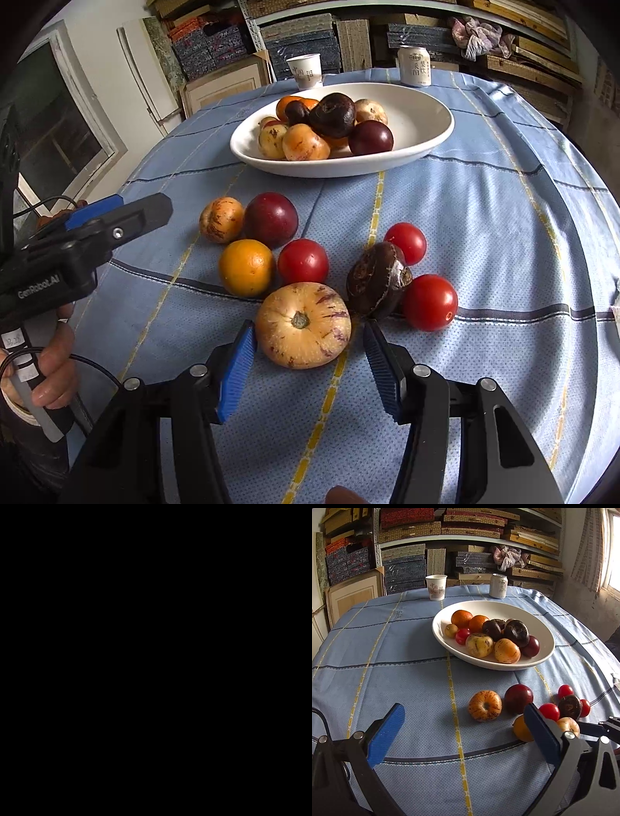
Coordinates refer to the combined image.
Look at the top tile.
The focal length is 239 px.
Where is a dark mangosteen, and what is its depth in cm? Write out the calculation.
Location: (377, 279)
Opposite edges: (354, 314), (401, 250)
Span in the image = sqrt((401 - 354)^2 + (314 - 250)^2) = 79 px
Real span ≈ 4.0 cm
Depth = focal length * real span / span in the image = 239 * 4.0 / 79 = 12.1 cm
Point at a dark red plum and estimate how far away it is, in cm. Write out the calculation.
Location: (271, 220)
Opposite edges: (245, 210), (297, 230)
Span in the image = sqrt((297 - 245)^2 + (230 - 210)^2) = 56 px
Real span ≈ 3.9 cm
Depth = focal length * real span / span in the image = 239 * 3.9 / 56 = 16.6 cm
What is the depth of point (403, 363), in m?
0.079
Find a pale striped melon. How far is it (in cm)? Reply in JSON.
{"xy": [303, 325], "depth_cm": 10.8}
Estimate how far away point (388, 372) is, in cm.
7.7
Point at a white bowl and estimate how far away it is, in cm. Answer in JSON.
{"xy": [426, 115], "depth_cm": 22.1}
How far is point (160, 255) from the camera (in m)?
0.207
